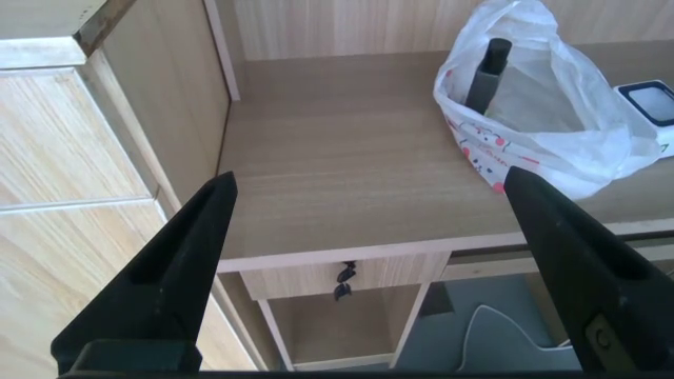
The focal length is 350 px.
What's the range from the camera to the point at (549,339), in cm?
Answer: Around 104.1 centimeters.
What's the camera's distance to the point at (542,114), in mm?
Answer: Around 571 millimeters.
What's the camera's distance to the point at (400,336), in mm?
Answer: Around 792 millimeters.
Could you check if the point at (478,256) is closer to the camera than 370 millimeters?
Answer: No.
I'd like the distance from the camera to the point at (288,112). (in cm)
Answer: Around 59.6 centimeters.
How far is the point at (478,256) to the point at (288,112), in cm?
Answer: Around 38.3 centimeters.
